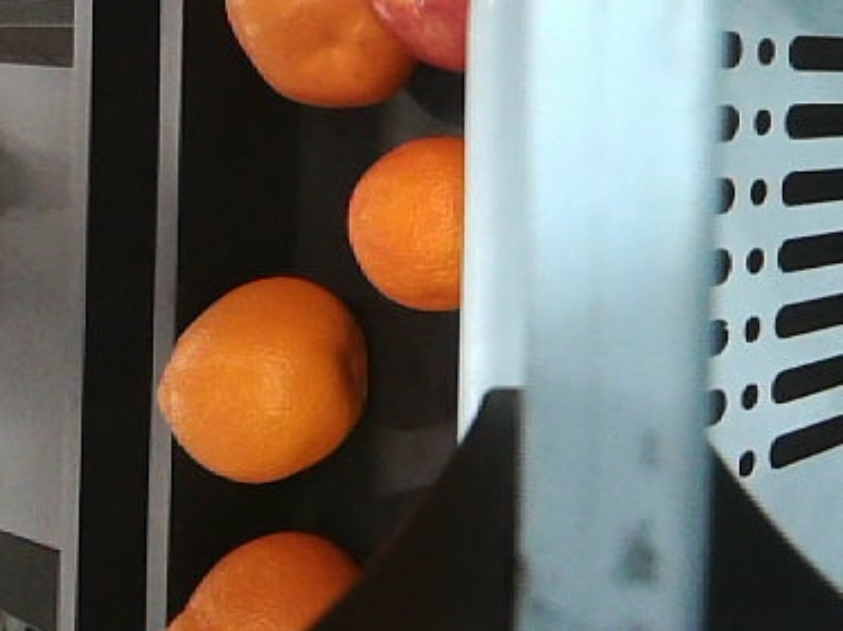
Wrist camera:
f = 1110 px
- gripper aperture needed for the orange at x=262, y=381?
- 3.7 inches
- What's the camera's distance to the orange at x=262, y=381?
- 19.4 inches
